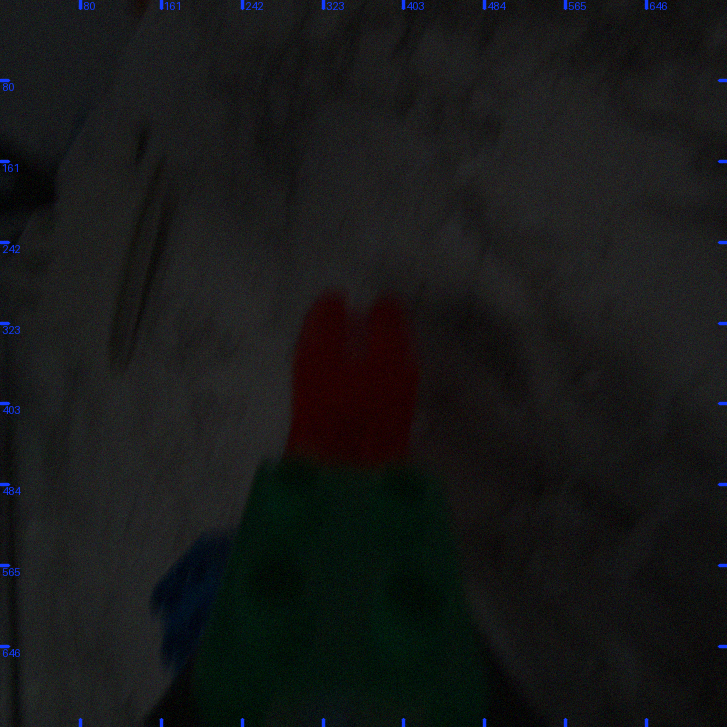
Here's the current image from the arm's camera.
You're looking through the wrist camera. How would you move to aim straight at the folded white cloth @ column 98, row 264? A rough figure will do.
171 mm to the left; 15 mm up
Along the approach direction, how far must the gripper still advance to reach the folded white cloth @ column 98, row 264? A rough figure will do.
about 230 mm
